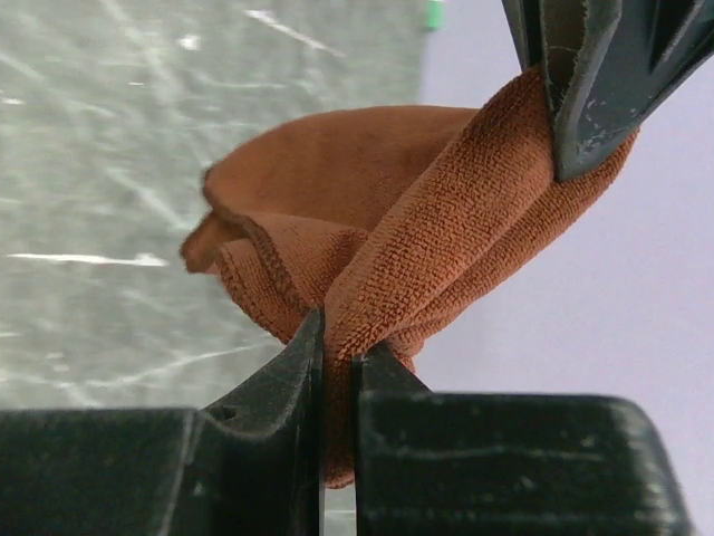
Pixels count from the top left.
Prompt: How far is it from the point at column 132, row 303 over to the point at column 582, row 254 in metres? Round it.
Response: 0.37

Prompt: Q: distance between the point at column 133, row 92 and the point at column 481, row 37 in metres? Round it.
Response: 0.36

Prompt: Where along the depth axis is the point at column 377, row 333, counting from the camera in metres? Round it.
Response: 0.12

